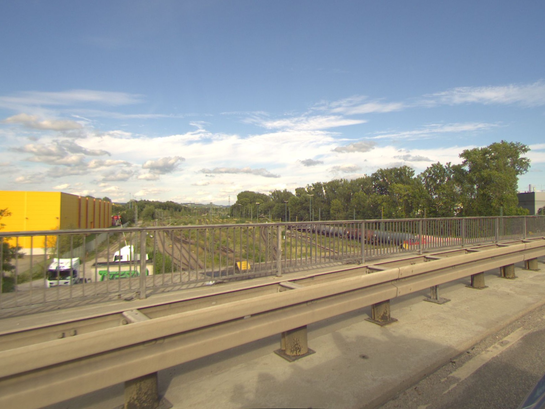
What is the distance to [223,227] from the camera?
5.66 m

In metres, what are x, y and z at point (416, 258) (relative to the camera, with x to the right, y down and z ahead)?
(3.66, 1.32, 8.42)

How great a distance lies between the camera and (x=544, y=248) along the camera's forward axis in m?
6.43

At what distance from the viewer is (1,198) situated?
75.7 metres

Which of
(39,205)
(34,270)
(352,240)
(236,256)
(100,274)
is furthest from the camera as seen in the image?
(39,205)

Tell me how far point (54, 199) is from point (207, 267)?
44.5 metres

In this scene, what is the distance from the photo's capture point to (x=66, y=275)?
1505 inches

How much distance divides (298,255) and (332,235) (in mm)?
63152

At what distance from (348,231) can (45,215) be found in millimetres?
88003

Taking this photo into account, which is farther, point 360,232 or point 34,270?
point 34,270

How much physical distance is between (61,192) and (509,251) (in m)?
91.4

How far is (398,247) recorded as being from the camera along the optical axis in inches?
418

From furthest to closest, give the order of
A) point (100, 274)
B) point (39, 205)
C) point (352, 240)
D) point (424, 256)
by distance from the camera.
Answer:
point (39, 205)
point (100, 274)
point (424, 256)
point (352, 240)

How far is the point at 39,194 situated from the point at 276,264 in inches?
2217

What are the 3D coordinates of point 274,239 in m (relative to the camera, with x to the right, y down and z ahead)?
(0.05, 0.62, 6.36)

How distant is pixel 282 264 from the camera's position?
206ft

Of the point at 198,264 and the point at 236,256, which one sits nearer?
the point at 198,264

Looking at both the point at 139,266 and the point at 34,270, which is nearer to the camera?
the point at 139,266

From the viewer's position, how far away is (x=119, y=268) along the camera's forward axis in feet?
134

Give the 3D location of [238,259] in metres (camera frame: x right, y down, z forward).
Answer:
(-6.64, 10.76, 68.96)

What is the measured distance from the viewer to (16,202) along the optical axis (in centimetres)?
7646

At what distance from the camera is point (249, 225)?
5.96 meters

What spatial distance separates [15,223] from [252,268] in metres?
55.4
